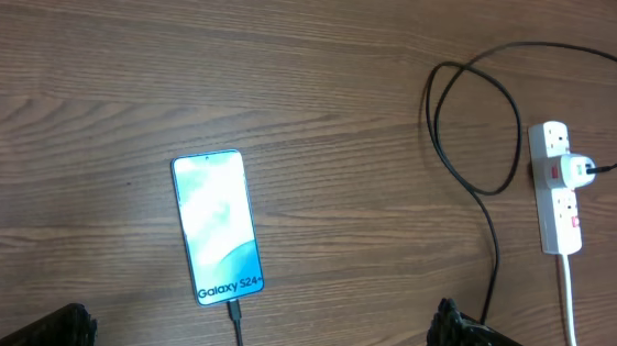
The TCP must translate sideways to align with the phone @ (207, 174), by 62 mm to the left.
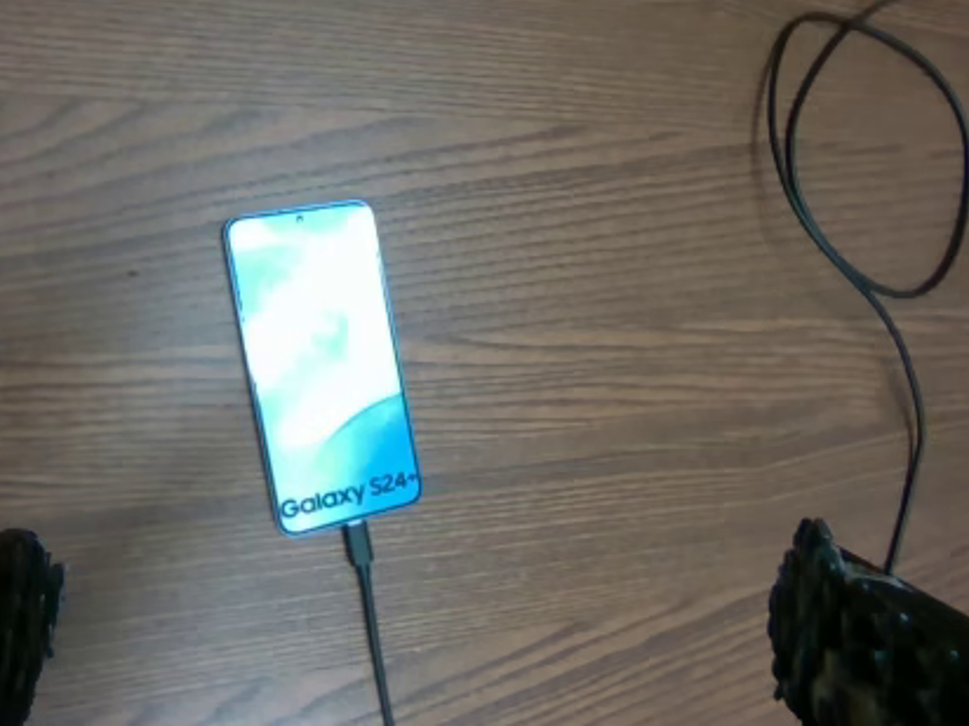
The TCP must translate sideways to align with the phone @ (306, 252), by 59 mm to the left.
